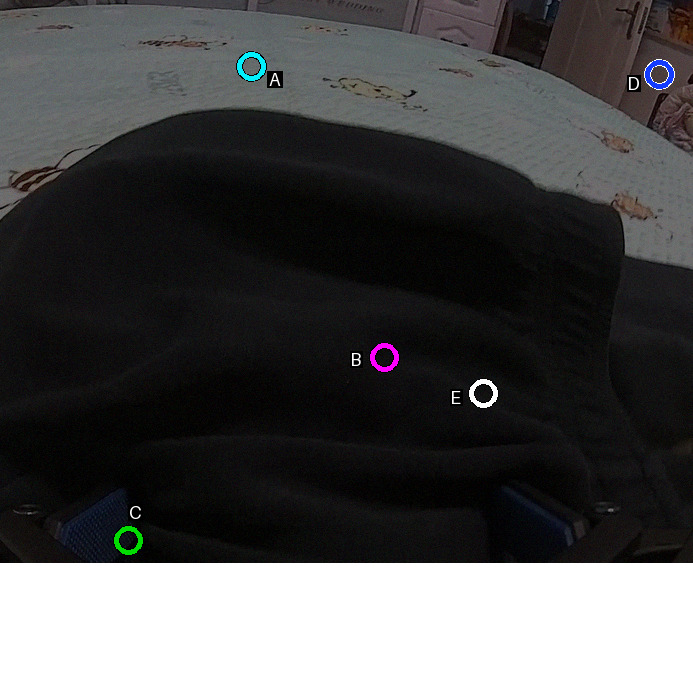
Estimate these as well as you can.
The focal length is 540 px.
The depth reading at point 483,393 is fifteen centimetres.
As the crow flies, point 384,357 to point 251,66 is sixty-two centimetres.
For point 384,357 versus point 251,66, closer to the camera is point 384,357.
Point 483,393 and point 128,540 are ten centimetres apart.
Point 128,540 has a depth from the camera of ten centimetres.
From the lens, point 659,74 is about two hundred eighteen centimetres away.
